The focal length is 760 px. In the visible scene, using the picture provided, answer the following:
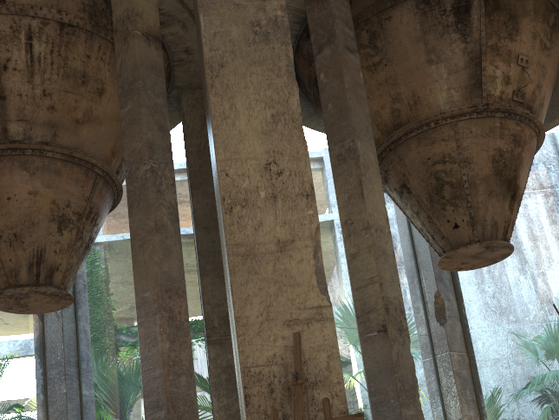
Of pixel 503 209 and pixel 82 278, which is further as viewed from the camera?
pixel 82 278

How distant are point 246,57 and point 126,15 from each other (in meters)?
2.38

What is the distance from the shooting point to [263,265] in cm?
488

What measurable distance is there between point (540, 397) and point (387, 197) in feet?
52.4

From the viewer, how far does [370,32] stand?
822 centimetres

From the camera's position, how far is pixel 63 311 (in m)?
10.3

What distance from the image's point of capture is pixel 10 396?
2215 cm

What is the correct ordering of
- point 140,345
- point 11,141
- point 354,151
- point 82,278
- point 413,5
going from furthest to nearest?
point 82,278, point 413,5, point 11,141, point 354,151, point 140,345

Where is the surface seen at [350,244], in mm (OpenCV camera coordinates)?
(623, 302, 6702)

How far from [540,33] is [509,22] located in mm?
454

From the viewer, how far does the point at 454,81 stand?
7973 mm

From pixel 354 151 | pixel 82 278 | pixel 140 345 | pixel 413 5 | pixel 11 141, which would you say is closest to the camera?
pixel 140 345

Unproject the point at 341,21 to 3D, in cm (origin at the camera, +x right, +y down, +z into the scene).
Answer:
(59, -175, 757)

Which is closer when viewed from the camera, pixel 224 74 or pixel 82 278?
pixel 224 74

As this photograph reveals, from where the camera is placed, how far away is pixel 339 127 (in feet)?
23.4

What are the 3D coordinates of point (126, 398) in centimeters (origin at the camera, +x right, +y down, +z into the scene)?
(-795, 974, 3873)

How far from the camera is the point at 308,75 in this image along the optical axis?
9.10 metres

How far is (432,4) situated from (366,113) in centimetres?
150

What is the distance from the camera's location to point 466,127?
7.98m

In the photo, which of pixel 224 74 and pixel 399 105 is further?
pixel 399 105

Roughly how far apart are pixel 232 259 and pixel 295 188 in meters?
0.65

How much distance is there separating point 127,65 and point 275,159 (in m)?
2.64

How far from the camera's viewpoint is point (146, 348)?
6175 millimetres
